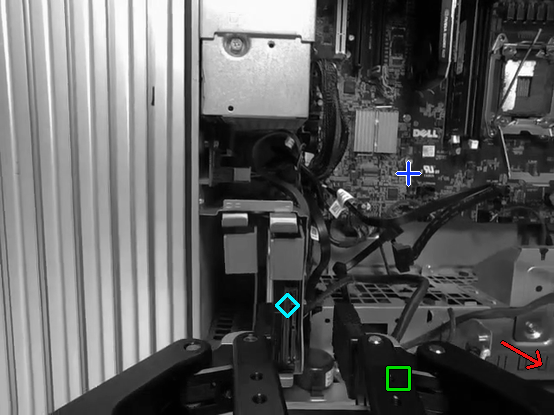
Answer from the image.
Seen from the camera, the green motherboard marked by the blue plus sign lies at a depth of 35.7 cm.
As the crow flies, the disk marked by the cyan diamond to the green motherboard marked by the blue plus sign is 21.4 cm.
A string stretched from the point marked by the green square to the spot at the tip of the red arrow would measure 30.9 cm.
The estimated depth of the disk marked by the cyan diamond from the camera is 21.9 cm.
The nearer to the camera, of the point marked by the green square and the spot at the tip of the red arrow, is the point marked by the green square.
